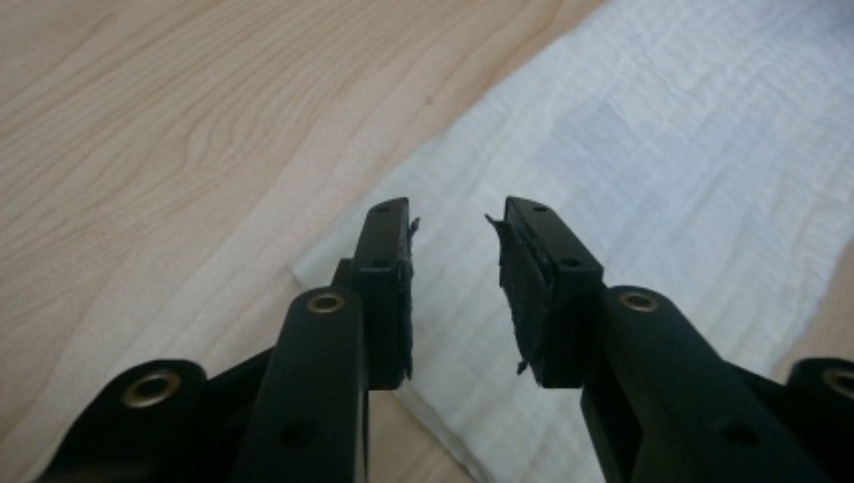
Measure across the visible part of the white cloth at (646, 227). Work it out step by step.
True size ≈ 14.6 cm
Endpoints: (519, 71), (764, 372)
Apparent size = sqrt((764 - 519)^2 + (372 - 71)^2) = 388 px
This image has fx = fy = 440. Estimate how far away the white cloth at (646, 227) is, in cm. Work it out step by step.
Distance from the camera = focal length * true size / apparent size = 440 * 14.6 / 388 = 16.6 cm
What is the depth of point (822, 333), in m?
0.155
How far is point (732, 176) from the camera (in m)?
0.177
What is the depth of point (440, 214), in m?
0.160
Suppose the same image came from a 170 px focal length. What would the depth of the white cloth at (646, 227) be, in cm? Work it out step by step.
Distance from the camera = focal length * true size / apparent size = 170 * 14.6 / 388 = 6.4 cm
